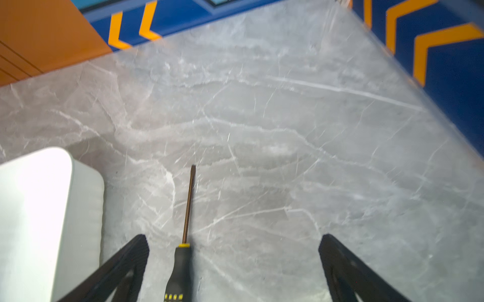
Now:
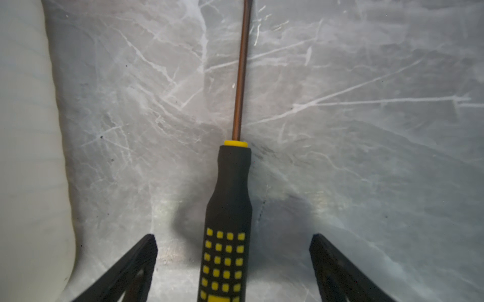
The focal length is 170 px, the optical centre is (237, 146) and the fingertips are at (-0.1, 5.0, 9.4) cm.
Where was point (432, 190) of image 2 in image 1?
[284, 259]
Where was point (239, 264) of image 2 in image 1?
out of view
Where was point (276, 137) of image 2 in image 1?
[206, 238]
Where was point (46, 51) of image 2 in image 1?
[101, 207]
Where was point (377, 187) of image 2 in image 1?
[257, 261]
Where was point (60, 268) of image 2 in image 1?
out of view
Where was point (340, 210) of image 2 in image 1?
[240, 277]
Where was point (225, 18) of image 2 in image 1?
[183, 181]
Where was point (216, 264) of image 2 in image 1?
out of view
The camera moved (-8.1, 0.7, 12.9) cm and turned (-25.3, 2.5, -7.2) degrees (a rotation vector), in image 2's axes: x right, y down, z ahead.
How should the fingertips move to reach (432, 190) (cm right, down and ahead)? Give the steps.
Match in image 1: (284, 259)
Lens distortion: small
Corrected for the turn = (284, 259) rotated by (25.3, -2.5, 7.2) degrees = (261, 174)
Shift in x = 261 − 432 = -171 px
Pixels from centre = 261 − 237 = 24 px
Depth = (focal length × move right − pixels from centre × move ahead) / shift = (170 × (-8.1) − 24 × 12.9) / (-171) = (-1377 − 309.6) / (-171) = -1686.6 / (-171) = 9.9 cm
Right of the camera ≈ 11.4 cm
Down from the camera ≈ 2.4 cm
From the fingertips = (right, down, depth) − fingertips = (11.4, 2.4, 9.9) − (-0.1, 5.0, 9.4) = (11.5, -2.6, 0.5) cm
Between the fingers? no
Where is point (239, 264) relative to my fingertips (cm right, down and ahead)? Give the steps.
Match in image 1: out of view, so can't triangulate
Estimated depth ≈ 8.4 cm
Right of the camera ≈ 0.1 cm
Down from the camera ≈ 5.5 cm
From the fingertips = (right, down, depth) − fingertips = (0.1, 5.5, 8.4) − (-0.1, 5.0, 9.4) = (0.2, 0.5, -1.0) cm
Between the fingers? yes
